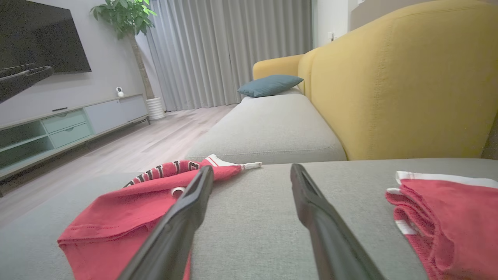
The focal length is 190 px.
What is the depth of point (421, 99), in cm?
41.6
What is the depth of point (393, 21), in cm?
40.8
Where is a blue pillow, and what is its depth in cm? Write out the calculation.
Pixel: (269, 86)
Edge pixels: (242, 94), (298, 77)
Size in the image = √((298 - 242)² + (94 - 77)²) = 59 px
Actual size ≈ 52.1 cm
Depth = focal length × actual size / size in the image = 190 × 52.1 / 59 = 167.8 cm
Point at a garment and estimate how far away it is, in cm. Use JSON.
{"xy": [101, 240], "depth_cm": 23.1}
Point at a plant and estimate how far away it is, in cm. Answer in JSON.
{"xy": [125, 14], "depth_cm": 268.6}
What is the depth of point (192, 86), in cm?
378.5
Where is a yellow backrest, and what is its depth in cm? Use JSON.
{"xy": [405, 73], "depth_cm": 40.7}
